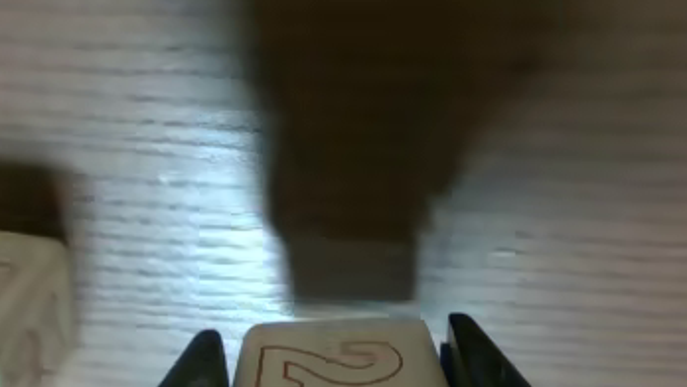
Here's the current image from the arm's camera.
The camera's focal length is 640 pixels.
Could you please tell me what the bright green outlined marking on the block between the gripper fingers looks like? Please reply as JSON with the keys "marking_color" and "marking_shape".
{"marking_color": "reddish-brown, not bright green", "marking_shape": "a curved outline resembling the number 2"}

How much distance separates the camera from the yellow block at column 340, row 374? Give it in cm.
8.7 cm, roughly.

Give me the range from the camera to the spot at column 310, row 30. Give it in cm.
10.1 cm or so.

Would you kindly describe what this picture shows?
A pale block with a reddish outlined marking sits between two dark gripper fingers above a shiny, wood-grained surface, with another pale block at the left edge and a dark shadow across the middle.

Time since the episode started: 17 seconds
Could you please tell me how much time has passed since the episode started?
17 seconds

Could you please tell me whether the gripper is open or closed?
The gripper is partly open, with its two dark fingers apart on either side of a pale block.

